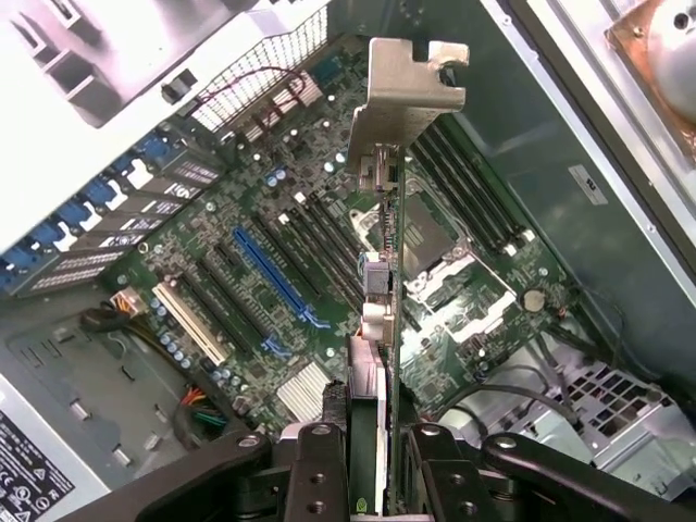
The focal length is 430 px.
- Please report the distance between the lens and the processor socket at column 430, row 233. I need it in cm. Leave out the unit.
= 37.6
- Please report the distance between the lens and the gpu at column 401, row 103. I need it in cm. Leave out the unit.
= 10.8
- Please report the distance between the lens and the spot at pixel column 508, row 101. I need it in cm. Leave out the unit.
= 27.3
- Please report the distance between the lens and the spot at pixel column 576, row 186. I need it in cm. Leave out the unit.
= 27.1
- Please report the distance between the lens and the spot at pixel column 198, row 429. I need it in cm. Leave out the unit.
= 32.7
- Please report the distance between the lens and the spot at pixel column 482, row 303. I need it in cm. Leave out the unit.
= 38.5
